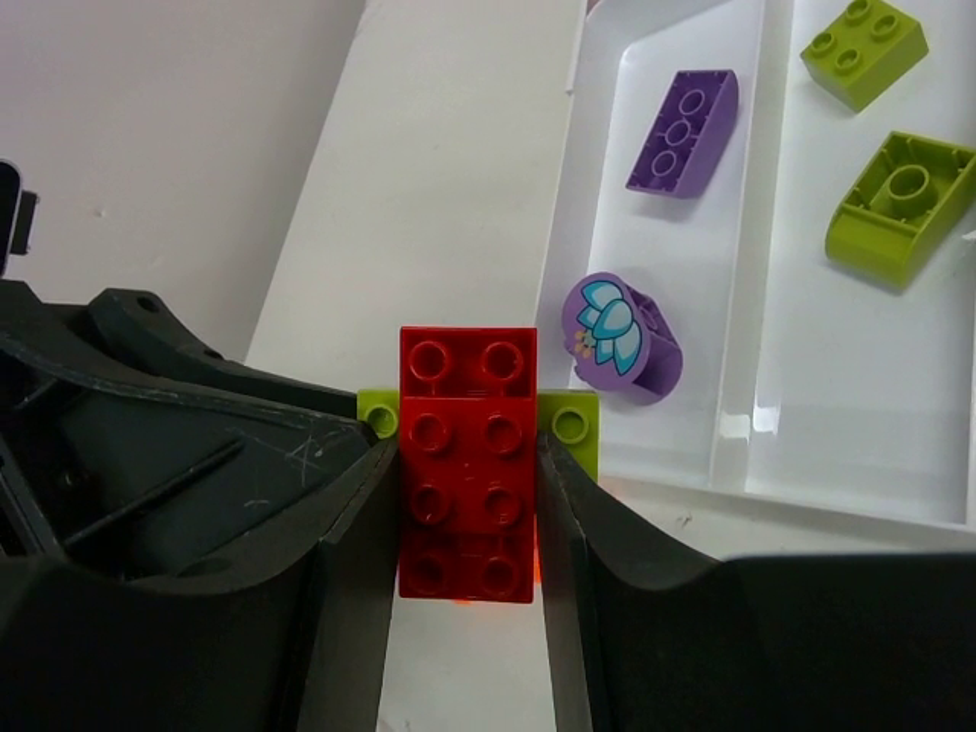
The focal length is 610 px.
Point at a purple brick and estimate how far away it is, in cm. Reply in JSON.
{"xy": [693, 128], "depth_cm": 29.0}
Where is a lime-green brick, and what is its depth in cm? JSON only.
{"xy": [912, 191], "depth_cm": 22.0}
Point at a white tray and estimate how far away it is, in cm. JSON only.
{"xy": [821, 395], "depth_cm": 23.9}
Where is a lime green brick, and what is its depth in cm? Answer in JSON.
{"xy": [377, 404], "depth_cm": 15.7}
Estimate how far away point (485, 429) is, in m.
0.132
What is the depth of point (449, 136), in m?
0.487
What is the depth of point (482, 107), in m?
0.463
